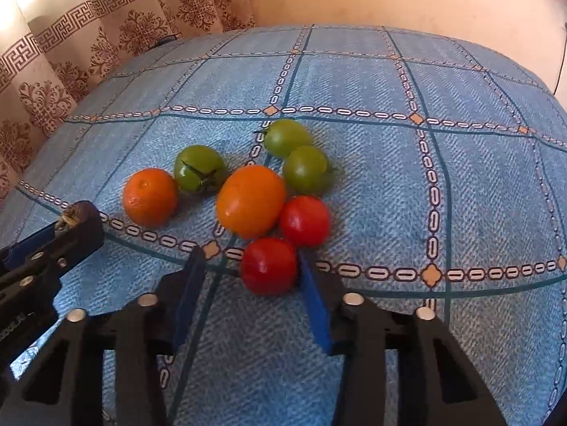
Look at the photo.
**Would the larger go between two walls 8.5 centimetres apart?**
yep

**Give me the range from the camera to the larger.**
I'd estimate 12.5 centimetres.

